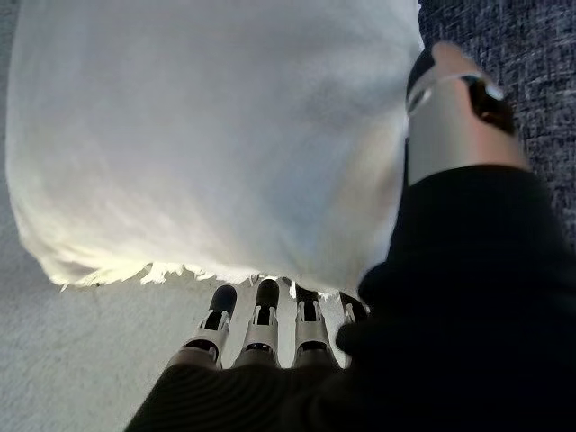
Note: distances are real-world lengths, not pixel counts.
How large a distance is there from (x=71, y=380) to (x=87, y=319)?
0.195ft

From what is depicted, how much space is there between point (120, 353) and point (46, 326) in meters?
0.08

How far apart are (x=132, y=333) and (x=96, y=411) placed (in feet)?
0.27

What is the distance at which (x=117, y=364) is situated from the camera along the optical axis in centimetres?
30.0

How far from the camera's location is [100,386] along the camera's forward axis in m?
0.29

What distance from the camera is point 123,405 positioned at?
0.988 feet

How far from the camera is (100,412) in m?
0.29

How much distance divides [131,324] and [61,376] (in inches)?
2.90

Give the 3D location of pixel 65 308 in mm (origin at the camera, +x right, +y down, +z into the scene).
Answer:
(-218, 89, 278)

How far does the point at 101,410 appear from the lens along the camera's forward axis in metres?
0.29

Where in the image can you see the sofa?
(527,53)

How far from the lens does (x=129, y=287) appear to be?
308mm

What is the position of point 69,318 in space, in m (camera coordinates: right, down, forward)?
(-0.215, 0.100, 0.280)

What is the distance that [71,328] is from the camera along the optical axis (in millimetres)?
280

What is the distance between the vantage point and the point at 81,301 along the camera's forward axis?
28.5 cm
